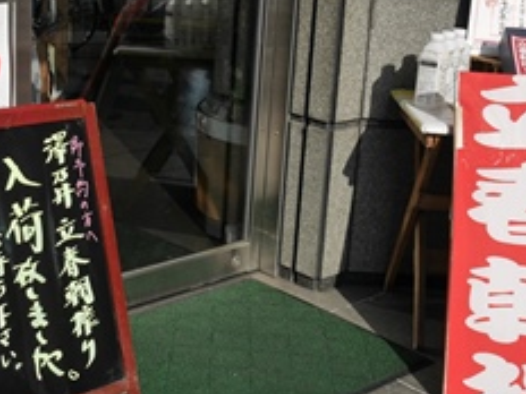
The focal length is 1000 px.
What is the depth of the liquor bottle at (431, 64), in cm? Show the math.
Edges: (436, 31), (431, 104)
True size ≈ 22.6 cm
Apparent size = √((436 − 431)² + (104 − 31)²) = 73 px
Depth = focal length × true size ÷ apparent size = 1000 × 22.6 ÷ 73 = 309.6 cm
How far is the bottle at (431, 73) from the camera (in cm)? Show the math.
Edges: (436, 31), (431, 104)
True size ≈ 22.6 cm
Apparent size = √((436 − 431)² + (104 − 31)²) = 73 px
Depth = focal length × true size ÷ apparent size = 1000 × 22.6 ÷ 73 = 309.6 cm
